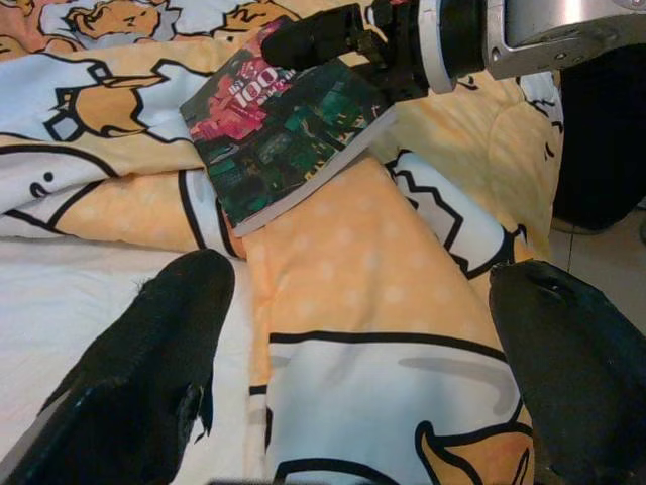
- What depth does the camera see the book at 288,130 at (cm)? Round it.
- 30 cm.
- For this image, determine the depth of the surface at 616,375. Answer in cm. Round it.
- 6 cm.
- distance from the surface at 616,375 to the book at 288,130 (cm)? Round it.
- 27 cm.
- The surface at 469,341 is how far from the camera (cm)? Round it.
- 25 cm.
